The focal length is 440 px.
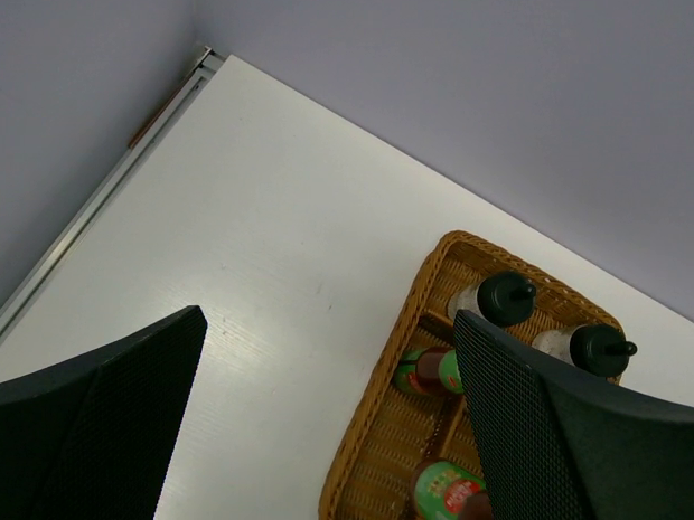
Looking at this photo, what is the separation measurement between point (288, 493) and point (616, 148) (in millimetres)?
536

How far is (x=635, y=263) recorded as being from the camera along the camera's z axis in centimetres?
64.4

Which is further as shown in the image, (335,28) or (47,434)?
(335,28)

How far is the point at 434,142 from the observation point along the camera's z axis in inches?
24.02

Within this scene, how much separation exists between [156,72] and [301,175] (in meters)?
0.228

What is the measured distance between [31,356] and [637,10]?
26.46 inches

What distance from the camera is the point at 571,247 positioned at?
67.3 centimetres

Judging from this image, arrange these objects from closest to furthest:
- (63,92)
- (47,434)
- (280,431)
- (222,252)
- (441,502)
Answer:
(47,434), (441,502), (63,92), (280,431), (222,252)

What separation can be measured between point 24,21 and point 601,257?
74.7cm

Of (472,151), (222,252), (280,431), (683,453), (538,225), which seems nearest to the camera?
(683,453)

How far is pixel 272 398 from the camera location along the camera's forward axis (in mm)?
509

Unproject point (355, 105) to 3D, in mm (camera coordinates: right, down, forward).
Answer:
(12, -217, 616)

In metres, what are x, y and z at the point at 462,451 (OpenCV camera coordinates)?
(0.143, 0.236, 0.537)

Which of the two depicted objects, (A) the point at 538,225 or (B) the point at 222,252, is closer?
(B) the point at 222,252

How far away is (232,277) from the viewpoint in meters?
0.539

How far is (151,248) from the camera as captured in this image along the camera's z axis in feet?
1.728

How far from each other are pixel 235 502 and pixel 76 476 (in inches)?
17.82

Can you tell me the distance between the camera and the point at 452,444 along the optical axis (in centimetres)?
53.6

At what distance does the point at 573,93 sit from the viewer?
460 millimetres

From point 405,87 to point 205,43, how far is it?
12.09 inches

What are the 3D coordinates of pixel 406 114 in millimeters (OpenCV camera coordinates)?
(80, -195, 589)

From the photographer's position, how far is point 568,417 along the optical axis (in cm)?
7.3

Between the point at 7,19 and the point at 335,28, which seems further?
the point at 335,28
